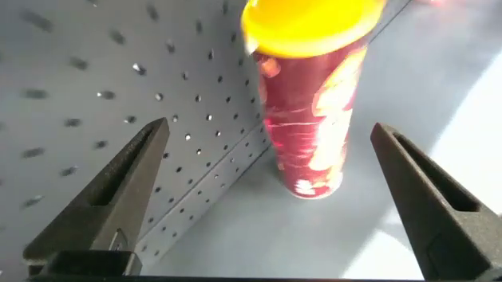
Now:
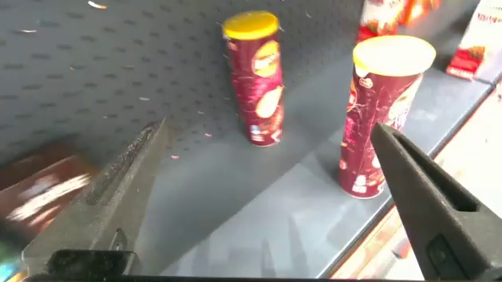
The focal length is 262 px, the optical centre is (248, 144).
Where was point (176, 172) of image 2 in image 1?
[180, 261]
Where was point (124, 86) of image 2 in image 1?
[34, 187]
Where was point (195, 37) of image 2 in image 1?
[170, 43]
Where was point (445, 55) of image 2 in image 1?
out of view
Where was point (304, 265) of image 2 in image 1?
out of view
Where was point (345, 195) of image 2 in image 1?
out of view
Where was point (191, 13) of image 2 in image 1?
out of view
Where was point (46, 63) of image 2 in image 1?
out of view
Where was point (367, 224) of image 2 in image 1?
out of view
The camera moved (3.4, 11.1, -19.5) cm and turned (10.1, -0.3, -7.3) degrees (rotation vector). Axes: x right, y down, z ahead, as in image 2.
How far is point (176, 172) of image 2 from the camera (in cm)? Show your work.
Match in image 1: (180, 261)
Lens distortion: small
Without the rotation = (180, 261) rotated by (-10.1, 0.3, 7.3) degrees = (156, 310)
Parallax in y = 310 − 172 = 138 px
Pixels from centre = 310 − 144 = 166 px
Depth = (focal length × move down − pixels from centre × move ahead) / parallax = (262 × 11.1 − 166 × (-19.5)) / 138 = (2908.2 − (-3237)) / 138 = 6145.2 / 138 = 44.5 cm
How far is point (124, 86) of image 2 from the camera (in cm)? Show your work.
Match in image 1: (34, 187)
Lens distortion: small
Without the rotation = (34, 187) rotated by (-10.1, 0.3, 7.3) degrees = (22, 207)
Parallax in y = 207 − 86 = 121 px
Pixels from centre = 207 − 144 = 63 px
Depth = (focal length × move down − pixels from centre × move ahead) / parallax = (262 × 11.1 − 63 × (-19.5)) / 121 = (2908.2 − (-1228.5)) / 121 = 4136.7 / 121 = 34.2 cm
